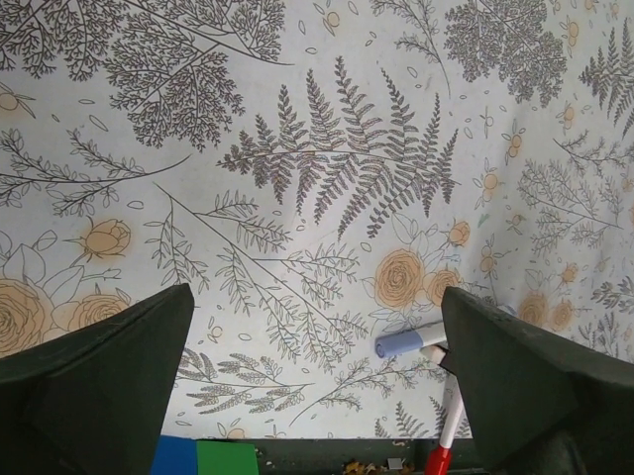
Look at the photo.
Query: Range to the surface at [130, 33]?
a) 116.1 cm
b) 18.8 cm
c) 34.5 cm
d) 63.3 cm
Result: b
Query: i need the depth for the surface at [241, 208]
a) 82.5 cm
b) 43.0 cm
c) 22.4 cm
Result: c
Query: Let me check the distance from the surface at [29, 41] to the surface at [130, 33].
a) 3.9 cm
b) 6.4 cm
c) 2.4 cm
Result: a
